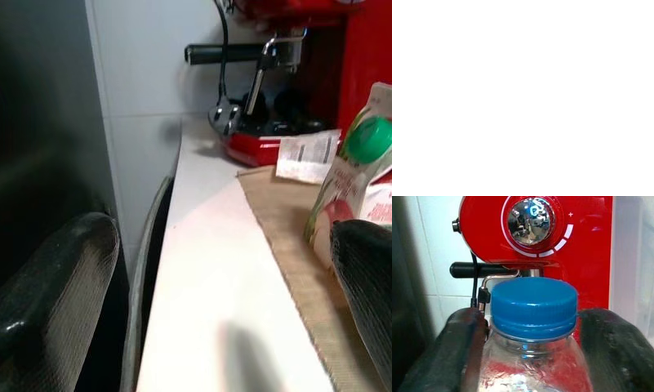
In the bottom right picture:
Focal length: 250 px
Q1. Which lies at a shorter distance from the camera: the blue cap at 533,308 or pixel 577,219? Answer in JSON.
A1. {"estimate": "blue cap at 533,308"}

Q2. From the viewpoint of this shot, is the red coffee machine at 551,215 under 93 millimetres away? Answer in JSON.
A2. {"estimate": false}

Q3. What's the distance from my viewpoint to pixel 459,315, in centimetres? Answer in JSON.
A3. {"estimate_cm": 8.8}

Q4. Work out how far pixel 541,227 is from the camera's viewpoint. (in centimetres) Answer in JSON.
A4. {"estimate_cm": 21.4}

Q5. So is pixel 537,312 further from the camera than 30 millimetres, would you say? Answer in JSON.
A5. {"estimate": true}

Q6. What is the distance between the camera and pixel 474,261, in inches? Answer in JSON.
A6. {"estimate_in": 12.8}

